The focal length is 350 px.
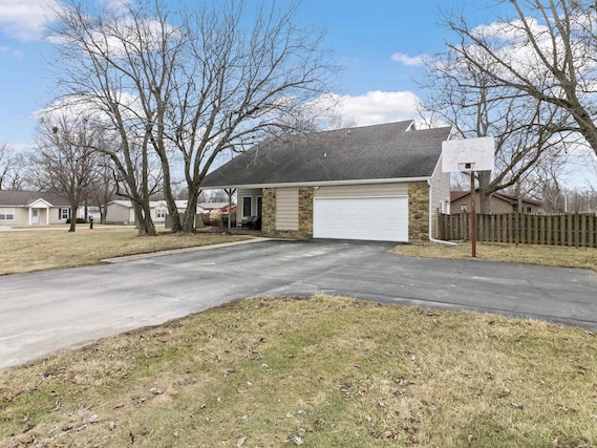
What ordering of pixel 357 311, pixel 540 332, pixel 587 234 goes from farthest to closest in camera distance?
pixel 587 234
pixel 357 311
pixel 540 332

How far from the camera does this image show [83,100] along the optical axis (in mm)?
15812

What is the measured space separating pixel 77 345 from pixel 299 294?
3.43 m

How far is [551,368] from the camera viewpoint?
3358 millimetres

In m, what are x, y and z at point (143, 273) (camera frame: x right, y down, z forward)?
(-3.69, 1.17, 8.22)

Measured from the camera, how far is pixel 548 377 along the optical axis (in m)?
3.21

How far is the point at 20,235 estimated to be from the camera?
20.6m

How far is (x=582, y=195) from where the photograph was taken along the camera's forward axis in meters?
62.4

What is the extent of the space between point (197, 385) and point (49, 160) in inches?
1208

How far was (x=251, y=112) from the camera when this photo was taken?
1704cm

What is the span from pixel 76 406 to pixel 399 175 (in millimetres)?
13634

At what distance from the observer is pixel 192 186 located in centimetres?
1860

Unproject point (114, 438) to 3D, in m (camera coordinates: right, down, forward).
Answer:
(-1.21, 1.40, 2.27)

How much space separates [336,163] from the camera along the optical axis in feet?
55.9

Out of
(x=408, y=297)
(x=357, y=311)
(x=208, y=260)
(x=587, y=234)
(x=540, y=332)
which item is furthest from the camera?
(x=587, y=234)

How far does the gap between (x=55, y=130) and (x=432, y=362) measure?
26229 mm

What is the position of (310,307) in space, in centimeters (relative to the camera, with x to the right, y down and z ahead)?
(16, 124, 524)

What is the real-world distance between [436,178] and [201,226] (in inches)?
593

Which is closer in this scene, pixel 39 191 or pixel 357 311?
pixel 357 311

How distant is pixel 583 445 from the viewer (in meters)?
2.31

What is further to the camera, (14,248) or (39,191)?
(39,191)

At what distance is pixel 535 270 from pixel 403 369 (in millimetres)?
7088

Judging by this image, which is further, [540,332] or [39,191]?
[39,191]
